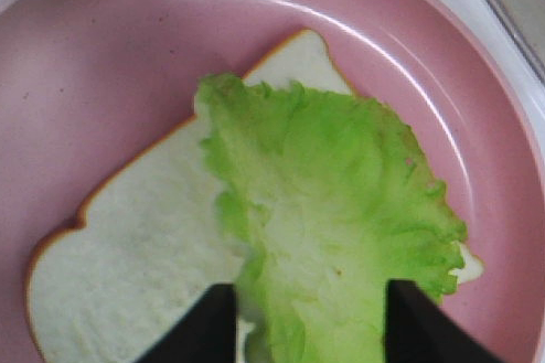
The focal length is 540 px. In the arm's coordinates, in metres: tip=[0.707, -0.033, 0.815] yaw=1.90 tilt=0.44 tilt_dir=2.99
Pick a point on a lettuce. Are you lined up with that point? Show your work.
Lettuce: pixel (331, 199)
Where the gripper would land: (278, 290)
Error right in the image ≈ 0.022 m
Error up in the image ≈ 0.026 m
Image right, in the arm's axes = (cos(yaw), sin(yaw)) = (cos(1.90), sin(1.90)) = (-0.323, 0.946)
Image up, in the arm's axes = (-sin(yaw), cos(yaw)) = (-0.946, -0.323)
Move = error right × image right + error up × image up = 0.022 × (-0.323, 0.946) + 0.026 × (-0.946, -0.323) = (-0.032, 0.012) m
Target = tip + move = (0.707, -0.033) + (-0.032, 0.012) = (0.675, -0.021) m
Length of the move = √((-0.032)² + 0.012²) = 0.034 m
Lined up (within 0.02 m)? 0.034 ≥ 0.02, so no
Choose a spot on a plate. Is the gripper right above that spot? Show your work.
Plate: pixel (82, 66)
Where the gripper would land: (278, 290)
Error right in the image ≈ -0.060 m
Error up in the image ≈ 0.069 m
Image right, in the arm's axes = (cos(yaw), sin(yaw)) = (cos(1.90), sin(1.90)) = (-0.323, 0.946)
Image up, in the arm's axes = (-sin(yaw), cos(yaw)) = (-0.946, -0.323)
Move = error right × image right + error up × image up = -0.060 × (-0.323, 0.946) + 0.069 × (-0.946, -0.323) = (-0.046, -0.079) m
Target = tip + move = (0.707, -0.033) + (-0.046, -0.079) = (0.661, -0.112) m
Length of the move = √((-0.046)² + (-0.079)²) = 0.091 m
Lined up (within 0.02 m)? 0.091 ≥ 0.02, so no
